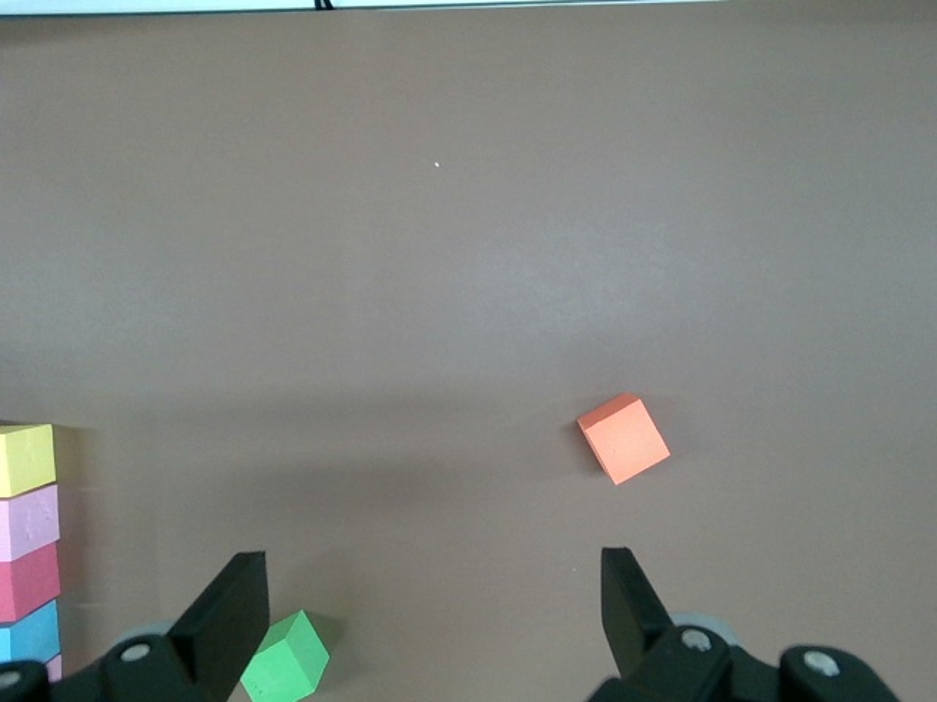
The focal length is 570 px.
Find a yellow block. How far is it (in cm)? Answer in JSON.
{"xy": [27, 457], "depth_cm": 56.7}
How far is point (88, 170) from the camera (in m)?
0.591
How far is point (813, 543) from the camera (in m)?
0.598
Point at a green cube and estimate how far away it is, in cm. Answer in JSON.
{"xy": [284, 672], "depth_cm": 55.1}
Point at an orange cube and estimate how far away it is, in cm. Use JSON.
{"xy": [625, 442], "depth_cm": 53.9}
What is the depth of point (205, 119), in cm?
58.7
